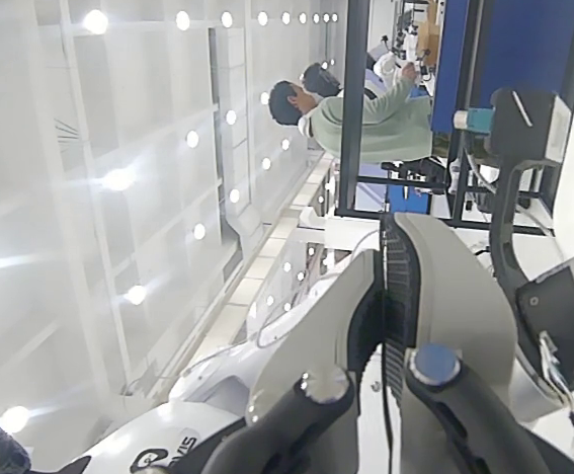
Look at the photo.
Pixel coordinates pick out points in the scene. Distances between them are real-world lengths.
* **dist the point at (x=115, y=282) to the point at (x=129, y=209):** 0.74 meters.
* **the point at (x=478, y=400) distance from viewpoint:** 0.08 meters.
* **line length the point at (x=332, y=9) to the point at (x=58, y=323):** 5.60 meters.
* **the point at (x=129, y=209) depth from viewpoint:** 5.11 meters.
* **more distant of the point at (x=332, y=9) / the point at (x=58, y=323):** The point at (x=332, y=9).
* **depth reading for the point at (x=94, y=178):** 4.67 meters.
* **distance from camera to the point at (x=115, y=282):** 5.04 meters.
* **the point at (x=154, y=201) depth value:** 5.46 meters.
